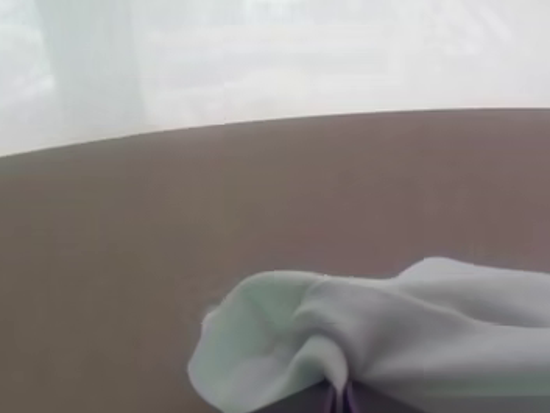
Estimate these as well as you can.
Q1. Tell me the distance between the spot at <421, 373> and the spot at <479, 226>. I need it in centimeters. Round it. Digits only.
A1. 16

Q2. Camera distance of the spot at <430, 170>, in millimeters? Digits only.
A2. 299

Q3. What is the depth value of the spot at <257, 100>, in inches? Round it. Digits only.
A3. 21

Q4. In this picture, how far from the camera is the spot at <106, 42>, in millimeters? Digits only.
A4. 462

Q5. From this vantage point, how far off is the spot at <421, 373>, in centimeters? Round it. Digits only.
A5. 13

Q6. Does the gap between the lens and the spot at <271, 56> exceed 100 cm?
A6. no

